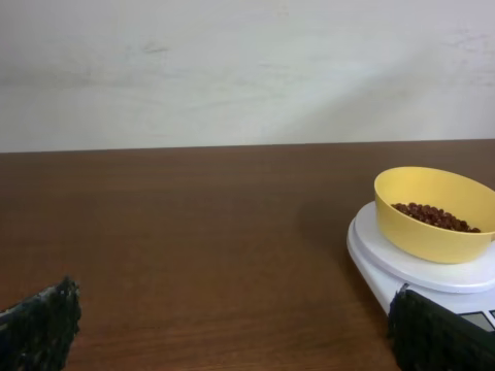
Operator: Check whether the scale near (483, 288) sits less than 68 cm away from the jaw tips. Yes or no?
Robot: yes
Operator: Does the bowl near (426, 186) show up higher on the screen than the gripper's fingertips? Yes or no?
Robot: yes
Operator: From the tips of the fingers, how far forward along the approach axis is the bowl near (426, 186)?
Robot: ~26.6 cm
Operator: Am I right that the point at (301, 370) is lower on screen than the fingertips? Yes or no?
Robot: yes
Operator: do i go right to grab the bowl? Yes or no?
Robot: yes
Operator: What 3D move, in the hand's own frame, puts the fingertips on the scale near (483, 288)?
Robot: right: 21.3 cm, down: 13.5 cm, forward: 15.1 cm
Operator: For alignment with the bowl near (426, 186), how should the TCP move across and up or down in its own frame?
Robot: right: 20.9 cm, down: 9.2 cm
